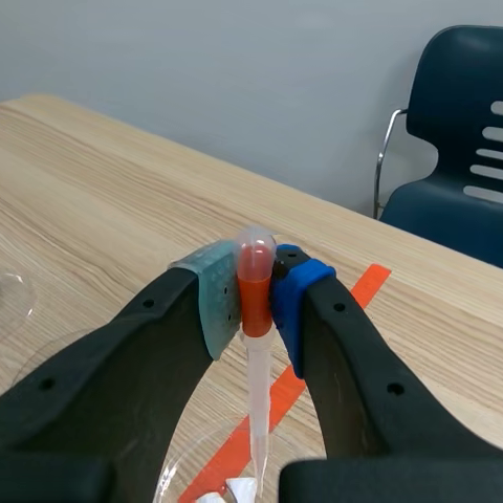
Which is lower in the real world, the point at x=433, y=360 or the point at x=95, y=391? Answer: The point at x=433, y=360 is lower.
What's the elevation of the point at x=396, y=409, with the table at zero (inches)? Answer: Its height is 8.1 inches.
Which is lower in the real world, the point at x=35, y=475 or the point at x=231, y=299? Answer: The point at x=231, y=299 is lower.
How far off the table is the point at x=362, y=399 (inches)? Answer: It's 8.0 inches up.
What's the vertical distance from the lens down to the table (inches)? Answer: It's 10.3 inches up.
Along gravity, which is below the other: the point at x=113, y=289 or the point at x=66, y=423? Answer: It's the point at x=113, y=289.
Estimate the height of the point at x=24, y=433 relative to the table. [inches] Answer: It's 8.2 inches up.
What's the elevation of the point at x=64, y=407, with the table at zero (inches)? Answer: Its height is 8.2 inches.
